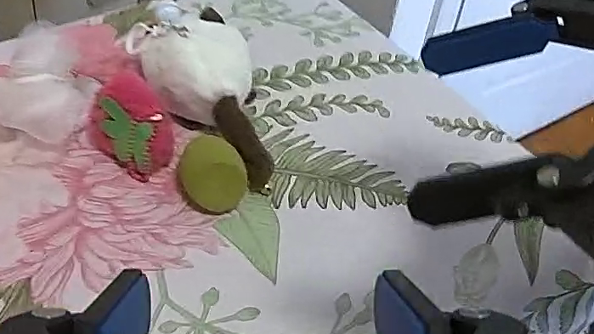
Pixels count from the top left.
### Is the pink plush toy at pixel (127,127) too broad to fit between fingers with a 0.026 meters opening? Answer yes or no.
Yes.

### Using the pink plush toy as the anchor, say whether the green felt leaf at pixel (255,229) is right or left of it in the image.
Right.

### Assuming the green felt leaf stays put, should the pink plush toy be carried down or up in the picture to reach it?
Down.

